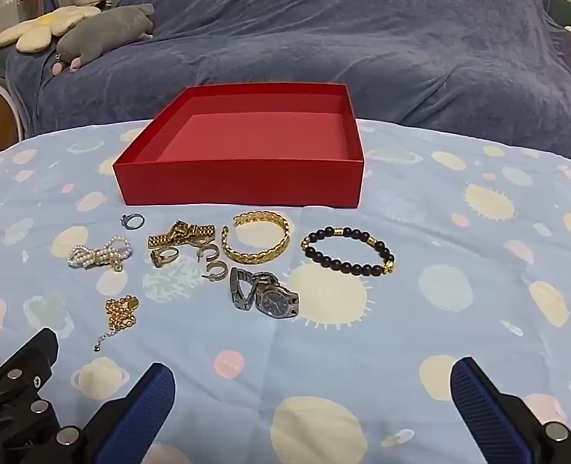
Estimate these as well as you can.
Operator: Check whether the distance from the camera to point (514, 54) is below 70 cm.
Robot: No
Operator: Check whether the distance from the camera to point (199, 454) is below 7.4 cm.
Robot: No
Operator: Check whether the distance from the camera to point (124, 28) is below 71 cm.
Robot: No
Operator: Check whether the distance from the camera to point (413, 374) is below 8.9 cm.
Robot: No
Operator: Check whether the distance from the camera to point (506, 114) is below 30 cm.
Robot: No
